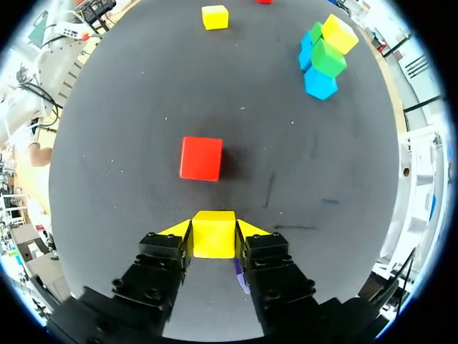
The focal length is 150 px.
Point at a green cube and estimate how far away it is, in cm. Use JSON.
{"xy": [328, 61], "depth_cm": 9.3}
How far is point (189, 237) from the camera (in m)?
0.086
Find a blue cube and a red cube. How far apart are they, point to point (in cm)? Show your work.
Blue cube: at (320, 86), depth ≈ 12.5 cm
Red cube: at (201, 152), depth ≈ 11.0 cm
Gap in the image plane ≈ 15.0 cm
Depth gap = 12.5 - 11.0 = 1.5 cm
Straight-line distance = sqrt(gap in the image plane^2 + depth gap^2) = sqrt(15.0^2 + 1.5^2) = 15.1 cm
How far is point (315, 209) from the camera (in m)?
0.138
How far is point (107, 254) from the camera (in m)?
0.137
